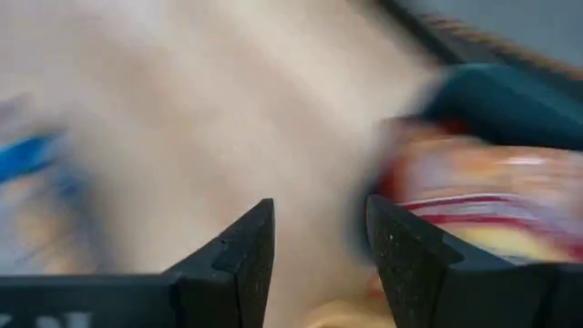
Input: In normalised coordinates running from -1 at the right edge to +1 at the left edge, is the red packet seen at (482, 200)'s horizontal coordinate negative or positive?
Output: negative
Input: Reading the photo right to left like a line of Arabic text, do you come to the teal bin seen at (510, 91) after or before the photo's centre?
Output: before
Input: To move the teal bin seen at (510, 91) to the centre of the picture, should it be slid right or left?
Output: left
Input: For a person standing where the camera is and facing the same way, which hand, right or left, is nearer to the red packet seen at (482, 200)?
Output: right
